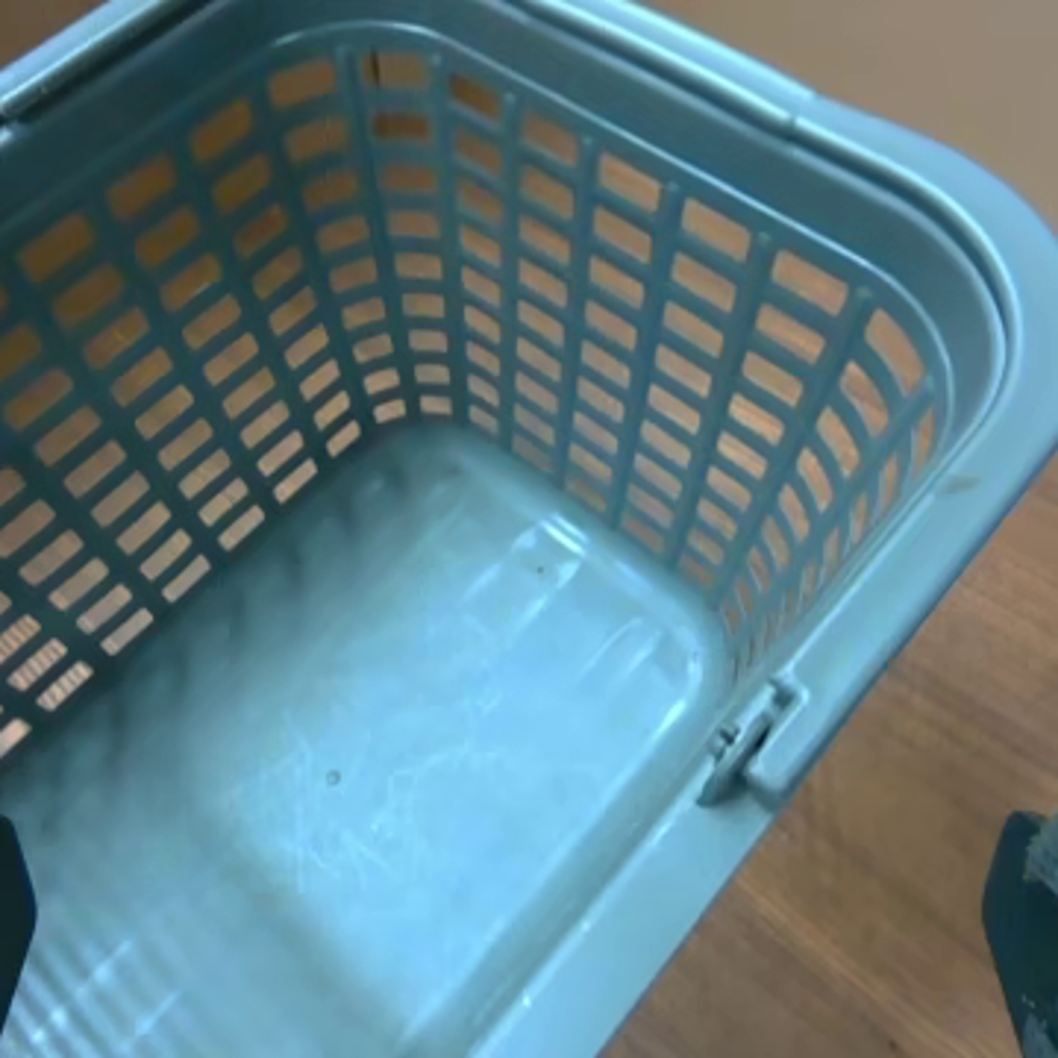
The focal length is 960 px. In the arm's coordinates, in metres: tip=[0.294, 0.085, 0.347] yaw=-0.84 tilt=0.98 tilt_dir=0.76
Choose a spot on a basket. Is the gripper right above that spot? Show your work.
Basket: at (312, 495)
Spot straight below the gripper: (525, 960)
Error right in the picture ≈ -0.117 m
Error up in the picture ≈ 0.246 m
Picture right, in the arm's axes = (cos(yaw), sin(yaw)) = (cos(-0.84), sin(-0.84)) = (0.667, -0.745)
Picture up, in the arm's axes = (-sin(yaw), cos(yaw)) = (0.745, 0.667)
Move = error right × picture right + error up × picture up = -0.117 × (0.667, -0.745) + 0.246 × (0.745, 0.667) = (0.105, 0.251) m
New position = tip + move = (0.294, 0.085) + (0.105, 0.251) = (0.399, 0.336) m
Length of the move = √(0.105² + 0.251²) = 0.272 m
Lined up (within 0.02 m)? 0.272 ≥ 0.02, so no
